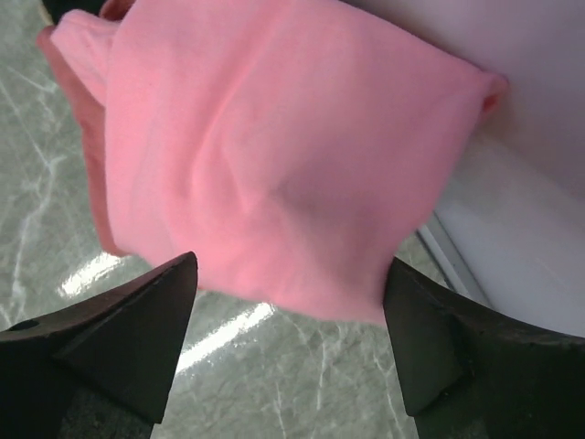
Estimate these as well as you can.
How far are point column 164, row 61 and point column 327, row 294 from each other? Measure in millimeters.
151
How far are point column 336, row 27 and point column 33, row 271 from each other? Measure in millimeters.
381
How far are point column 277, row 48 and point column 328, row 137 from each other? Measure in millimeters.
52
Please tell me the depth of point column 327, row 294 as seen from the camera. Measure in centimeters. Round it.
15
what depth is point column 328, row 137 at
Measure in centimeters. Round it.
16
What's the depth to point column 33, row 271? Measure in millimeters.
363
